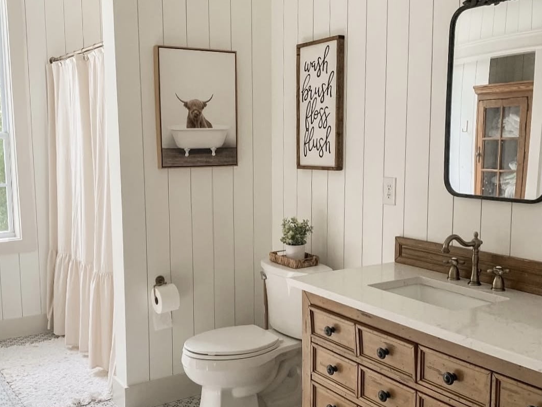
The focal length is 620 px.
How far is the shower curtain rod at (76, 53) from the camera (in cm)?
374.1
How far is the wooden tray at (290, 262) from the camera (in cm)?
294.5
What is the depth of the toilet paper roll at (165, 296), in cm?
300.4
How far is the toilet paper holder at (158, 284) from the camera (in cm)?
307.6
